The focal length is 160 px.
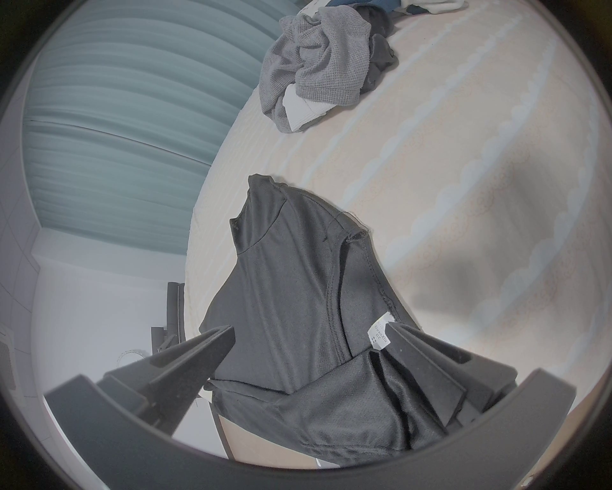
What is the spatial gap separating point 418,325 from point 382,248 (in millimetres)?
68

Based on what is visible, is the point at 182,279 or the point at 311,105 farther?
the point at 182,279

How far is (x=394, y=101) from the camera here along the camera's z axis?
0.443 feet

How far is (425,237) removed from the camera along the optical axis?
4.25 inches

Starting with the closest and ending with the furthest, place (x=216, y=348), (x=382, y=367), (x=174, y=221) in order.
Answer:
(x=216, y=348)
(x=382, y=367)
(x=174, y=221)

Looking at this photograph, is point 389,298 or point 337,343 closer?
point 389,298

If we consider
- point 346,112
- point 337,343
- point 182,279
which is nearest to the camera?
point 337,343

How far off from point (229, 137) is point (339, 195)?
96.7 cm

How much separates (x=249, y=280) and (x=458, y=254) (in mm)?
280

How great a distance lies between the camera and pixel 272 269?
0.231m

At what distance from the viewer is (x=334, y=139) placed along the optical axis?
0.193m

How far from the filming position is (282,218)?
23.3 centimetres

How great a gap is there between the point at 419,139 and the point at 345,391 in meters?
0.240

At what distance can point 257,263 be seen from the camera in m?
0.264

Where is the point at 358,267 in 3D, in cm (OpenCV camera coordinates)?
(4.7, 2.0, 14.2)

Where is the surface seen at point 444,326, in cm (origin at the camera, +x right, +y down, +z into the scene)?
(9.6, 5.6, 8.6)

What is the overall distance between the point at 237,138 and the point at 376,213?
0.750m

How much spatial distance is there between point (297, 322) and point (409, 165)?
197 millimetres

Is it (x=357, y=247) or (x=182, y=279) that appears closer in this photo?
(x=357, y=247)

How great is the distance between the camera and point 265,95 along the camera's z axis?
0.810 ft

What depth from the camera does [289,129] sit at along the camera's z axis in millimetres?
259

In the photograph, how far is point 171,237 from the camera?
1.842m

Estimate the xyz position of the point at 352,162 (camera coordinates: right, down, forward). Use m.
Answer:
(0.052, -0.091, 0.168)
